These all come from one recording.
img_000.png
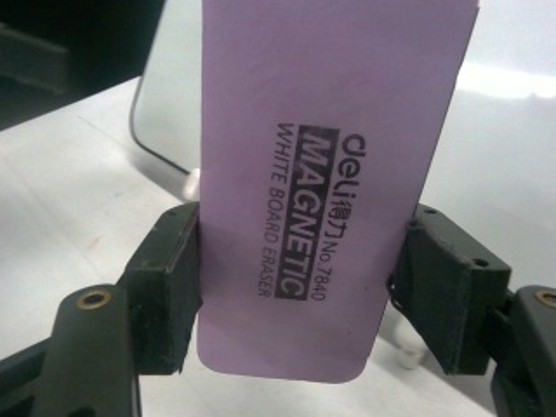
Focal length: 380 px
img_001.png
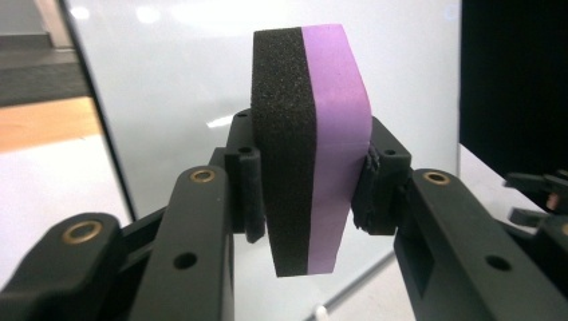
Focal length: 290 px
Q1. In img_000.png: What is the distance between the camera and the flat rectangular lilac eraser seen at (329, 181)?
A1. 8.3 centimeters

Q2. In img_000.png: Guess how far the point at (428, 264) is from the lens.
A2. 8.1 centimeters

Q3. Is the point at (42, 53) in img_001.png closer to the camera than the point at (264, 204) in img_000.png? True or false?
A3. false

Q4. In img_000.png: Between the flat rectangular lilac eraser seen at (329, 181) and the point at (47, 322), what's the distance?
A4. 21.3 centimeters

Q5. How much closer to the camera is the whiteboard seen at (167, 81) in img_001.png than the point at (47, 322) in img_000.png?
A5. 6.0 centimeters

